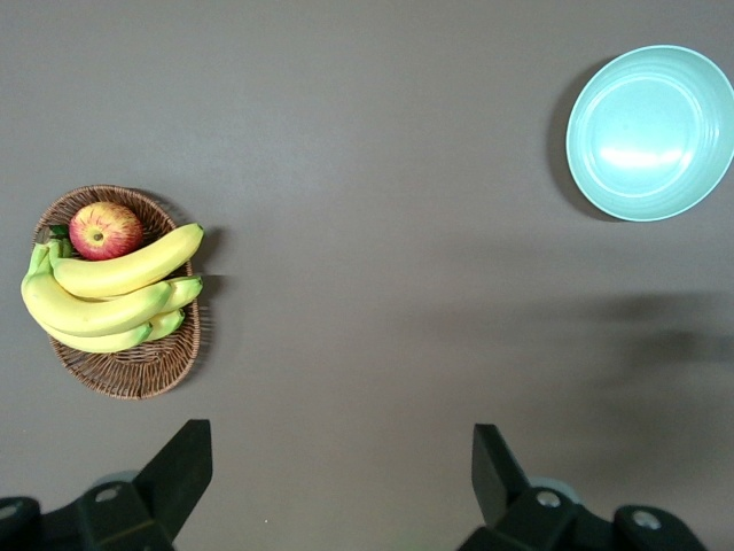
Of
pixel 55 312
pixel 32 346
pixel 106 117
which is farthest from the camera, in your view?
pixel 32 346

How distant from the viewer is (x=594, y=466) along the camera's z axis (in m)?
0.62

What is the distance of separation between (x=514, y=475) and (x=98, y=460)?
2.342 ft

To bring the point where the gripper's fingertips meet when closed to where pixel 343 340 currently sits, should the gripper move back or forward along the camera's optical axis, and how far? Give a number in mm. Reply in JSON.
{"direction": "forward", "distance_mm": 432}

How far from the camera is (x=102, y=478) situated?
647mm

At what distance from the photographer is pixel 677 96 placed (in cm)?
52.4

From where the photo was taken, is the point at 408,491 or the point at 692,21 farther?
the point at 408,491

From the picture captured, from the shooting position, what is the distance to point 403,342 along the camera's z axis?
0.59m

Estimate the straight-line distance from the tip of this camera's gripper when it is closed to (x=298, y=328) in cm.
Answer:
44.0

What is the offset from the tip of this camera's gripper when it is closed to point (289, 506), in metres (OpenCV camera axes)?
(-0.108, 0.268, 0.481)

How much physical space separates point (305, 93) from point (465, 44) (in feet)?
0.66

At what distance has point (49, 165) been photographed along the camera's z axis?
566 mm

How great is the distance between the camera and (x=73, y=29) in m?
0.54

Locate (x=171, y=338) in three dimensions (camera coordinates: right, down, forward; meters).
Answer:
(-0.267, 0.077, 0.594)

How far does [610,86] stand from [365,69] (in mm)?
292

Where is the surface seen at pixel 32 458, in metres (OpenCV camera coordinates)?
(-0.493, 0.260, 0.644)

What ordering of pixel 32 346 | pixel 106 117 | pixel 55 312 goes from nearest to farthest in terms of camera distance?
pixel 55 312, pixel 106 117, pixel 32 346

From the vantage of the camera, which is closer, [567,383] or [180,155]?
[180,155]

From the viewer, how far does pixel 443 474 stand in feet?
2.06

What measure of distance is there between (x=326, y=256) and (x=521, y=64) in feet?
1.09

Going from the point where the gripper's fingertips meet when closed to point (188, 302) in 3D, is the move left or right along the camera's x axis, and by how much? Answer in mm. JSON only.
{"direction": "left", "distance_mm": 212}

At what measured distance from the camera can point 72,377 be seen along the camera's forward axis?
61.8cm

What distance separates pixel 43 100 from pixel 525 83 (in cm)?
59.7

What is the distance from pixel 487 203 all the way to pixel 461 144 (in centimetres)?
8.1

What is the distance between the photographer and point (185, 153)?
21.98 inches

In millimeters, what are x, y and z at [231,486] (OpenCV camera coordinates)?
(-203, 299, 643)
